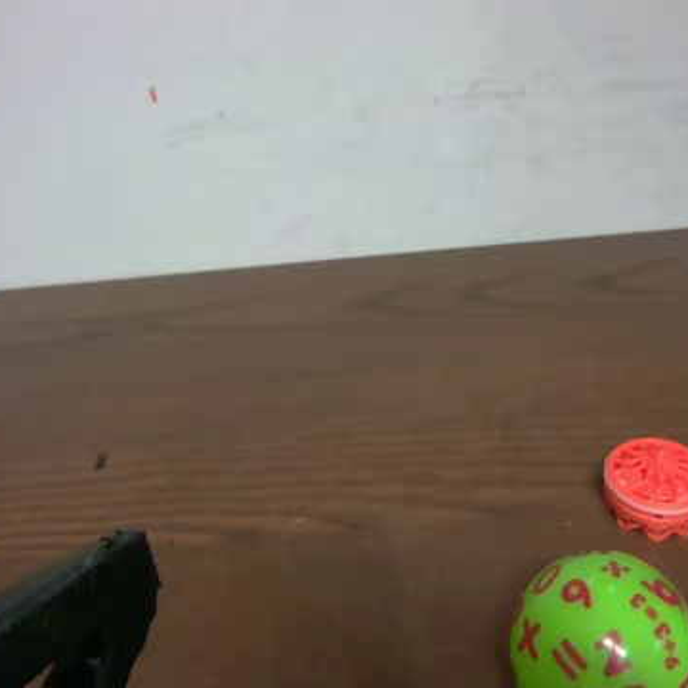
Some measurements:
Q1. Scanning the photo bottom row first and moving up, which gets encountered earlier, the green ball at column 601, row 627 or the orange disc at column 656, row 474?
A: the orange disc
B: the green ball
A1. B

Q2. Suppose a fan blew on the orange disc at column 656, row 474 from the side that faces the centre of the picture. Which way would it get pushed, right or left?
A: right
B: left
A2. A

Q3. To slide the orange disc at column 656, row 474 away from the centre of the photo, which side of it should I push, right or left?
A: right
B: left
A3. B

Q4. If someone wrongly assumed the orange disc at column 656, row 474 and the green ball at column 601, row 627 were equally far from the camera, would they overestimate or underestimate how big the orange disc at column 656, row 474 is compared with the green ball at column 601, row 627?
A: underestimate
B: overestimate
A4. A

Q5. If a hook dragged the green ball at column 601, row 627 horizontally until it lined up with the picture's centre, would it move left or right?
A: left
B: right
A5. A

